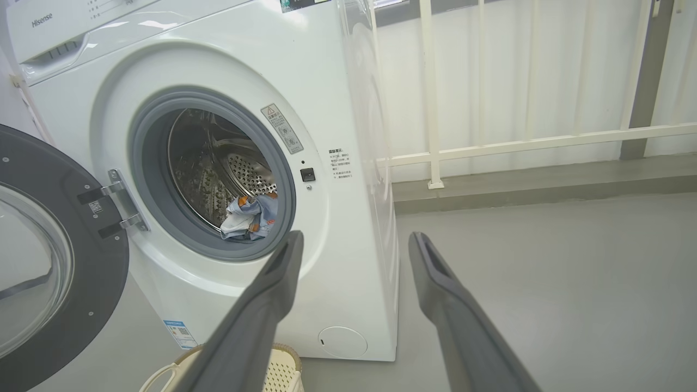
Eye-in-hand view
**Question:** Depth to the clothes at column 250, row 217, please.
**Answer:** 55.1 cm

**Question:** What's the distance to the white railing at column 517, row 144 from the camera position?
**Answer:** 102.6 cm

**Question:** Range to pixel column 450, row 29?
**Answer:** 93.9 cm

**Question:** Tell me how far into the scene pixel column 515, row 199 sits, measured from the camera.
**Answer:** 101.6 cm

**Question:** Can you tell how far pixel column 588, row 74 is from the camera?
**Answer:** 90.4 cm

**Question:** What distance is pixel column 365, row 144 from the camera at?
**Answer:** 39.9 cm

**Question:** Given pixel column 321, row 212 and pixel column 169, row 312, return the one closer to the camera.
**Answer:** Pixel column 321, row 212

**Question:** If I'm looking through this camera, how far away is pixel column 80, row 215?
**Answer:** 44.5 cm

